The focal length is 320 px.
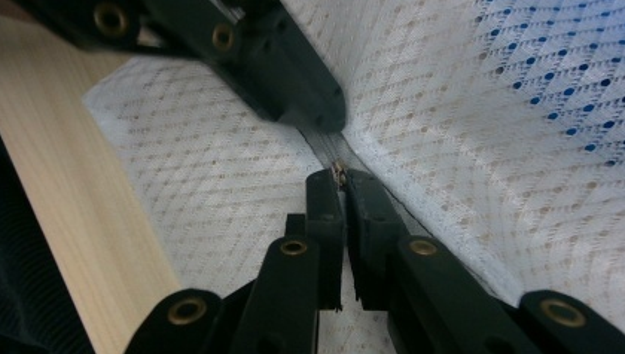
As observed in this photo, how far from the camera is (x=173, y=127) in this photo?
13.1 centimetres

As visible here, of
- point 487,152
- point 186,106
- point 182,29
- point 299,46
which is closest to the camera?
point 182,29

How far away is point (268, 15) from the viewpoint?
0.082m

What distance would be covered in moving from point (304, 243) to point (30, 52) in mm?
174

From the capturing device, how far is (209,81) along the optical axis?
13.0cm

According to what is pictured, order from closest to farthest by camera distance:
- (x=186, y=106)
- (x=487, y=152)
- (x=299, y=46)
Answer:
(x=299, y=46) → (x=487, y=152) → (x=186, y=106)

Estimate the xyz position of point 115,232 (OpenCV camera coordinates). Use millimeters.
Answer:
(-79, 22, 129)

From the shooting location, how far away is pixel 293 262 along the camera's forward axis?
6.0 cm

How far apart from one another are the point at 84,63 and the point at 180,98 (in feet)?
0.182

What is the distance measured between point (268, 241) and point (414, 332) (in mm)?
69

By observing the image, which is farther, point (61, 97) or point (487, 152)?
point (61, 97)

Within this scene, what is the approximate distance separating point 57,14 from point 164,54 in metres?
0.021

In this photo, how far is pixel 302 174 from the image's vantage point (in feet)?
0.392

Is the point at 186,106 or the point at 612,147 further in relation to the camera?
the point at 186,106

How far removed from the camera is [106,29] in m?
0.059

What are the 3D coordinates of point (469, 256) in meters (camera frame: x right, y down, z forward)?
(0.052, 0.026, 0.106)

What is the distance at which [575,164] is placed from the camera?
0.104m

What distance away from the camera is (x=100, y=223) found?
13.1 centimetres

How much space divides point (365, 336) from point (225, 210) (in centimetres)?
6.6

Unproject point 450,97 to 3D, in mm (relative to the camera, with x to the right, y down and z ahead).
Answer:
(49, -28, 115)

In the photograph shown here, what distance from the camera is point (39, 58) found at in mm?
151
